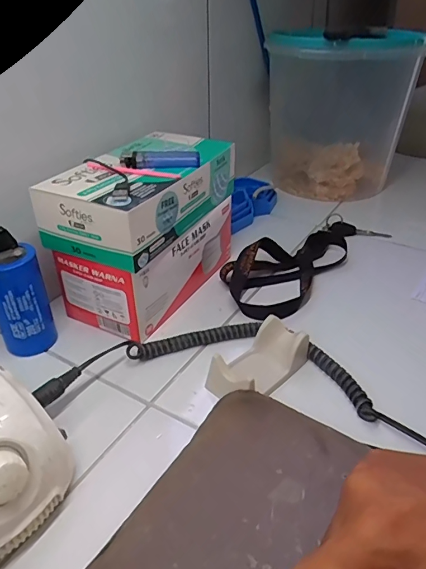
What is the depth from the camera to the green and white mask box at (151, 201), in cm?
46.2
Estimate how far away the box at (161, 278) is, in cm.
50.2
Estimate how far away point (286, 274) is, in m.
0.530
